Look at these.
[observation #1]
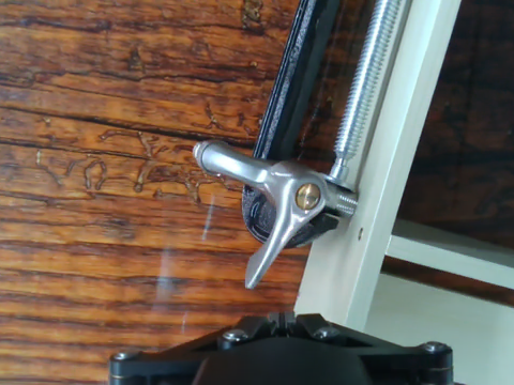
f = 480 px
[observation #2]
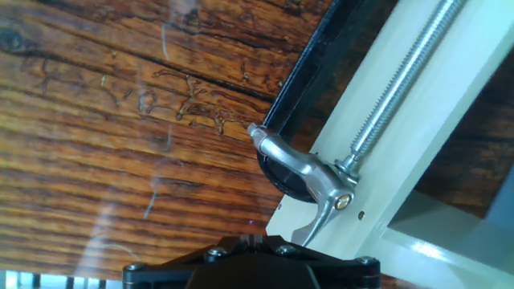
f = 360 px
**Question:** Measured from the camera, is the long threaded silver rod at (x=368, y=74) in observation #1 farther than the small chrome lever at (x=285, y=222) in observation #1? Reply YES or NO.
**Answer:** YES

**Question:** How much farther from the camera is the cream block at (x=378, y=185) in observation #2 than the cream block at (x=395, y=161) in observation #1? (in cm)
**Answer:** 4.7 centimetres

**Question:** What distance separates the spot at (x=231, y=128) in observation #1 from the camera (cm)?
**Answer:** 42.5 centimetres

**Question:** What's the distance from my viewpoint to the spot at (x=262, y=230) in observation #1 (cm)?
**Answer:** 37.2 centimetres

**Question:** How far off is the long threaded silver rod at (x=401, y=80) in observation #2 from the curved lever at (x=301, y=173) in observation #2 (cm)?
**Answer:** 11.6 centimetres

